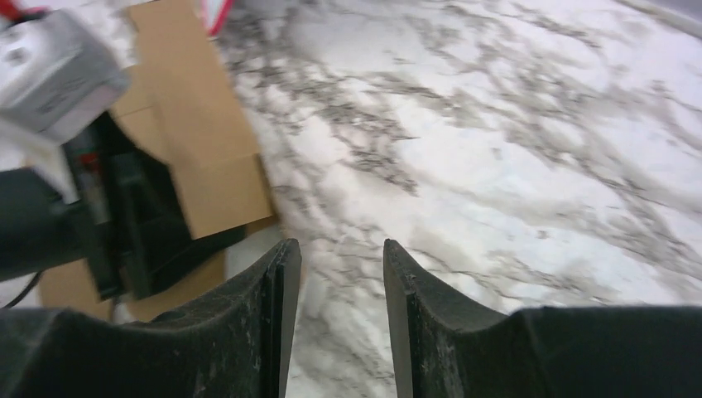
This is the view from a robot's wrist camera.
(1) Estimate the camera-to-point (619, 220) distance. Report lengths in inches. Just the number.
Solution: 11.1
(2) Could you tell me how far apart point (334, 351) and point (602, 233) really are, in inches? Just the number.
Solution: 8.8
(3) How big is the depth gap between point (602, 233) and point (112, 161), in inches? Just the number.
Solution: 4.1
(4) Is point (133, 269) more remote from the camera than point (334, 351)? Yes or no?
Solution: No
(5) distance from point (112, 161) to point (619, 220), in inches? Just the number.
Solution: 13.6
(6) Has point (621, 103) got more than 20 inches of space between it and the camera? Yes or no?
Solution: No
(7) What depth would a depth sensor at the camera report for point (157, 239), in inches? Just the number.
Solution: 8.5
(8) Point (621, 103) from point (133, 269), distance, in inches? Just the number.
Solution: 16.3
